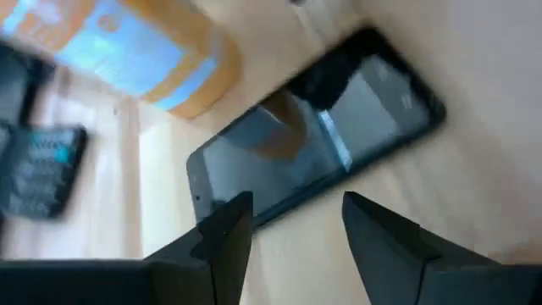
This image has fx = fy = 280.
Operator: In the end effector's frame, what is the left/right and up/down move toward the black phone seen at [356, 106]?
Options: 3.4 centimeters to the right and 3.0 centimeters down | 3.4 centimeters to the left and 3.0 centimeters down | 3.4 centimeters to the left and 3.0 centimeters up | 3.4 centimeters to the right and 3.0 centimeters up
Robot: 3.4 centimeters to the right and 3.0 centimeters up
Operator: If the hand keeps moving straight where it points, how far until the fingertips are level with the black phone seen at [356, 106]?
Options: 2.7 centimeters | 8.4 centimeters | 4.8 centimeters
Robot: 4.8 centimeters
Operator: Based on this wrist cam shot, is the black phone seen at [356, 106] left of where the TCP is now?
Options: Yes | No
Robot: No
